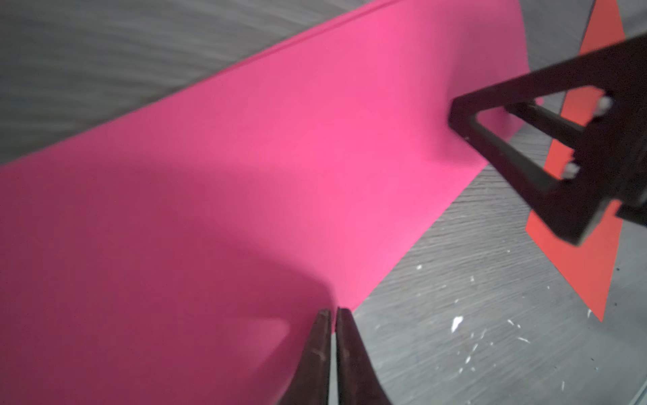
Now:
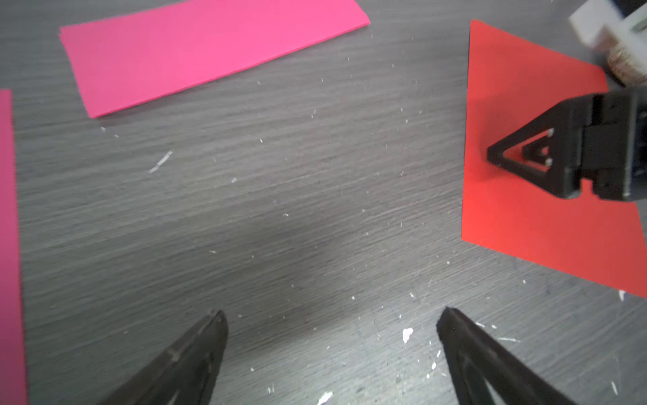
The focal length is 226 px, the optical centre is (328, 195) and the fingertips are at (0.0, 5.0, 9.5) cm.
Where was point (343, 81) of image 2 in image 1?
out of view
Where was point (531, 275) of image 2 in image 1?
[553, 282]
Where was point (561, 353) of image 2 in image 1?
[548, 356]
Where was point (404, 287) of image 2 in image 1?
[468, 268]
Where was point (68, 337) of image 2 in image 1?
out of view
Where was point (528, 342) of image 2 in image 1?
[534, 344]
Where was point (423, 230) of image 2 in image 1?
[501, 206]
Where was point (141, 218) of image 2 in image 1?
out of view
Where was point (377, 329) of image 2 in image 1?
[432, 312]
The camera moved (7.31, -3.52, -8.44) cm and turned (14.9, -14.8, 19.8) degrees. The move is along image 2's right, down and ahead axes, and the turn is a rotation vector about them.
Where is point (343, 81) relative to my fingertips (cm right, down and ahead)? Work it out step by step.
Match in image 1: out of view, so can't triangulate
Estimated depth ~ 24.5 cm
Right of the camera ~ 1.6 cm
Down from the camera ~ -11.5 cm
From the fingertips = (right, down, depth) - fingertips = (1.6, -11.5, 24.5) - (0.0, 5.0, 9.5) = (1.6, -16.5, 15.0) cm
Between the fingers? no
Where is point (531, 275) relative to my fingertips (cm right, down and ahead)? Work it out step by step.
Match in image 1: (553, 282)
Lens distortion: small
Without the rotation = (553, 282) rotated by (-14.9, 14.8, -19.8) degrees = (807, 265)
Disparity in x = 807 - 531 = 276 px
Pixels from centre = 807 - 328 = 479 px
Depth = (focal length * move right - pixels from centre * move ahead) / disparity = (226 * 7.31 - 479 * (-8.44)) / 276 = (1652.06 - (-4042.76)) / 276 = 5694.82 / 276 = 20.6 cm
Right of the camera ~ 18.6 cm
Down from the camera ~ 6.8 cm
From the fingertips = (right, down, depth) - fingertips = (18.6, 6.8, 20.6) - (0.0, 5.0, 9.5) = (18.6, 1.8, 11.1) cm
Between the fingers? no
